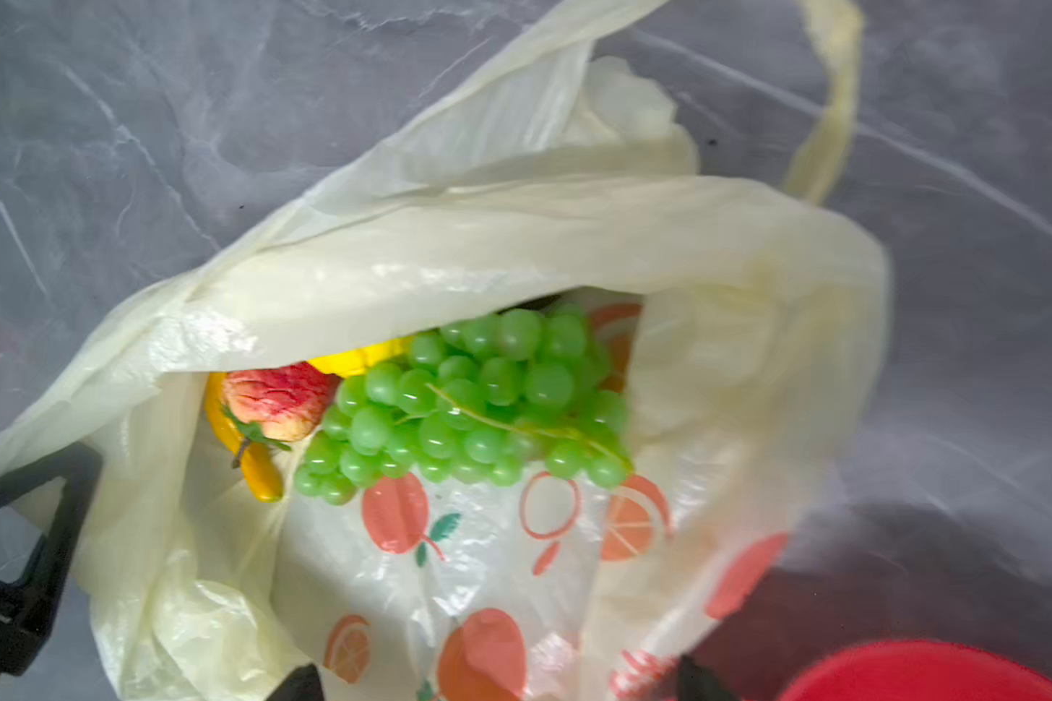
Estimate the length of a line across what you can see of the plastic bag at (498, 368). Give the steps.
Real span ≈ 18.4 cm
Endpoints: (357, 161), (689, 647)
Span in the image = √((689 - 357)² + (647 - 161)²) = 589 px
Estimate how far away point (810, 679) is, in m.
0.15
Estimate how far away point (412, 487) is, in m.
0.26
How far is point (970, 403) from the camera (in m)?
0.18
